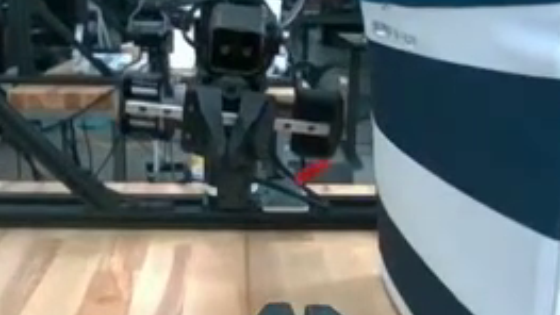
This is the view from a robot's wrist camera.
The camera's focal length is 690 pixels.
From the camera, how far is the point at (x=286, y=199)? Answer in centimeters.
80.9
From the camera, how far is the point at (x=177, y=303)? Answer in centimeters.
58.5
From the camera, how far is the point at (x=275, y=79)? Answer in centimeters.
62.7
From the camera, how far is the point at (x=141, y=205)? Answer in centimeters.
77.6
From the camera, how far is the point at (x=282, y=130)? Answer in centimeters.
60.7
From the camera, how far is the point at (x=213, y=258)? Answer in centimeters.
69.0
